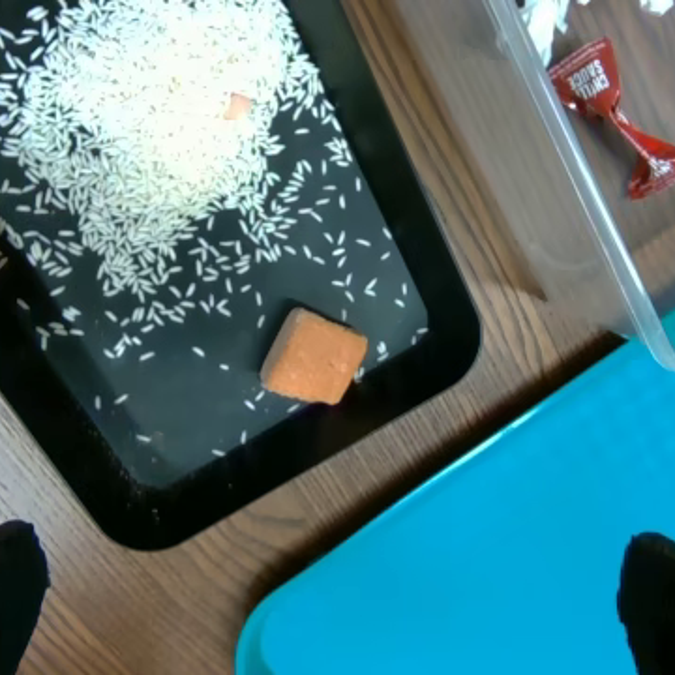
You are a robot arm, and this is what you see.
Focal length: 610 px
Q: Tell me the distance between the camera and the black tray at (164, 469).
Options: 29.3 cm | 60.0 cm | 122.9 cm | 251.8 cm
A: 29.3 cm
Q: Could you work out how far sideways the hand has to go to line up with the red wrapper at (584, 75)?
Options: 11.5 cm to the left | 11.5 cm to the right
A: 11.5 cm to the right
Q: What distance separates the red wrapper at (584, 75) from the camera?
Options: 9.2 cm | 16.0 cm | 27.7 cm
A: 27.7 cm
Q: Can you confirm the black tray at (164, 469) lies to the right of the end effector?
Options: Yes | No
A: No
Q: Do the fingers need to come up or go down in the wrist cam's view to aim at the red wrapper at (584, 75)?
Options: up | down
A: up
